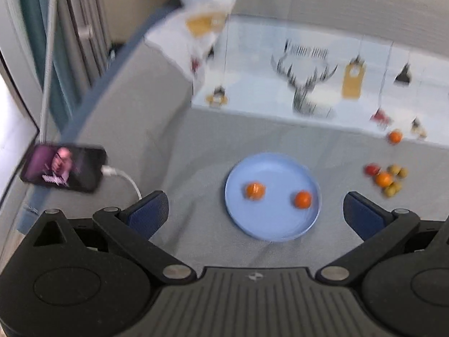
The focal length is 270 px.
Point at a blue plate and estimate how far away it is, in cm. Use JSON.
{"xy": [276, 227], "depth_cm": 49.9}
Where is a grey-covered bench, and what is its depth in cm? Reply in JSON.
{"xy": [179, 140], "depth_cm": 59.3}
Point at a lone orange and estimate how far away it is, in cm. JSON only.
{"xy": [395, 136], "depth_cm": 67.5}
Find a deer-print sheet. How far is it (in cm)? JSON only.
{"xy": [302, 75], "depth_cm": 77.0}
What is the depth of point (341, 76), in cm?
75.7
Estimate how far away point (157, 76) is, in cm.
52.3
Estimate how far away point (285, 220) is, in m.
0.509
